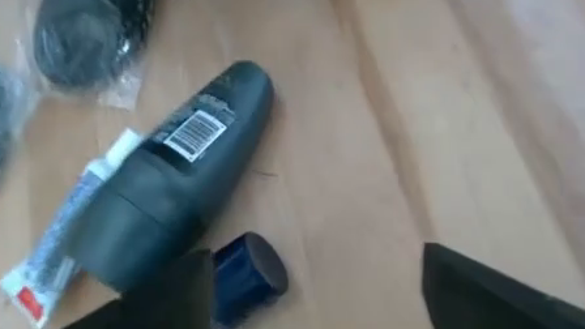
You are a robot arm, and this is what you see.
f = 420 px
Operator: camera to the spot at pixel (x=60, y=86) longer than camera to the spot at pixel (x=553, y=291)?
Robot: yep
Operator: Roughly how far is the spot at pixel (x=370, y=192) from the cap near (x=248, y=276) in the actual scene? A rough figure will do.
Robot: Roughly 62 millimetres in a straight line.
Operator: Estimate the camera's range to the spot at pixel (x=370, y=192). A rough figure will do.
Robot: It's roughly 180 millimetres from the lens.
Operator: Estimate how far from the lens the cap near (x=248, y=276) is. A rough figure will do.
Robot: 154 millimetres or so.
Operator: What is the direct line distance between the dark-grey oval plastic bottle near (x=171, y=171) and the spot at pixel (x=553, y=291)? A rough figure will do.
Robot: Somewhere around 148 millimetres.
